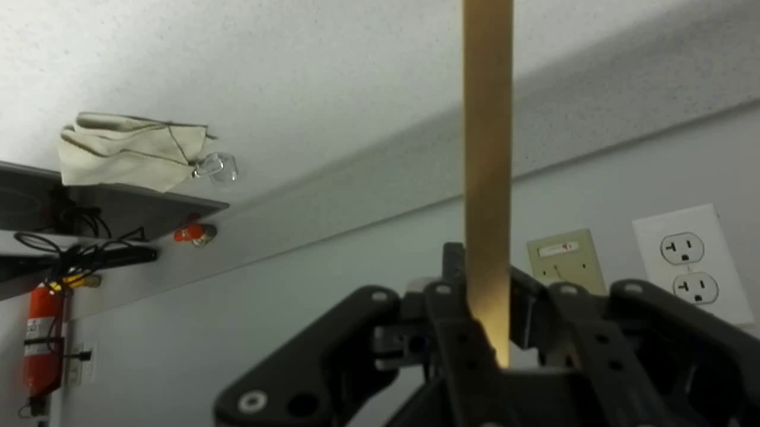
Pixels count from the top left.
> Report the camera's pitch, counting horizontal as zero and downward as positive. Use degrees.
17
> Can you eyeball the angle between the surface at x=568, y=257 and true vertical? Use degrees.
1
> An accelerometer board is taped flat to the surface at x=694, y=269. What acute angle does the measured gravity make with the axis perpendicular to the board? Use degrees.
87
